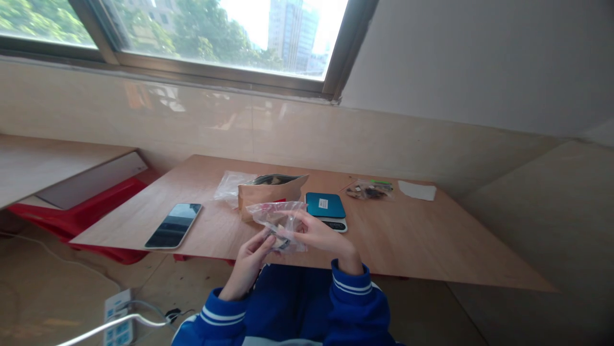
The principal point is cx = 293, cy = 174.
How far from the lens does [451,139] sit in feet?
1.946

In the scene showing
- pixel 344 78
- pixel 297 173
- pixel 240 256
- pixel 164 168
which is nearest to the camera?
pixel 240 256

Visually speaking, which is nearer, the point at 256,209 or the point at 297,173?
the point at 256,209

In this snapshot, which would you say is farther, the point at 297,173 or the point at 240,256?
the point at 297,173

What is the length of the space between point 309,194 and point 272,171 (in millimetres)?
228

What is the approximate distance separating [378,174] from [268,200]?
621 millimetres

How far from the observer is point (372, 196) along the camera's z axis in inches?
23.95

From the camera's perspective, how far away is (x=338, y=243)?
9.70 inches

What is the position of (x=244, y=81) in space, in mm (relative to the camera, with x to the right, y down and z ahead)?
(-161, -407, 504)

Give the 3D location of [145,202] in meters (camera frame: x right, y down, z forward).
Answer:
(-0.461, 0.119, 0.478)

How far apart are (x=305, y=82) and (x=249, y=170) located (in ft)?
1.572

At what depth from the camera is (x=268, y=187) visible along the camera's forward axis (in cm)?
32.9

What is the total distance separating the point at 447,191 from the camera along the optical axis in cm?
76.2

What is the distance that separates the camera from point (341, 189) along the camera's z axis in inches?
24.99

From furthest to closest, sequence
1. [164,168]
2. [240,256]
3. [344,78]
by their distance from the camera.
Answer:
[164,168], [344,78], [240,256]

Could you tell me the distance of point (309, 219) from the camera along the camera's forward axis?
0.932 feet

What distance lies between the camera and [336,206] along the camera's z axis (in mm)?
530

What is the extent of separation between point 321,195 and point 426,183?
22.87 inches

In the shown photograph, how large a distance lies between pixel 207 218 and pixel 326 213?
1.200 feet

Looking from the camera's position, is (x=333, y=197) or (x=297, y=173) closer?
(x=333, y=197)

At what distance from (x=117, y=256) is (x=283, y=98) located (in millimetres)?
1312

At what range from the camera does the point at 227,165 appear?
0.707 meters

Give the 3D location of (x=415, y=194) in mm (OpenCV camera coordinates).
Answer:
(527, 119, 661)
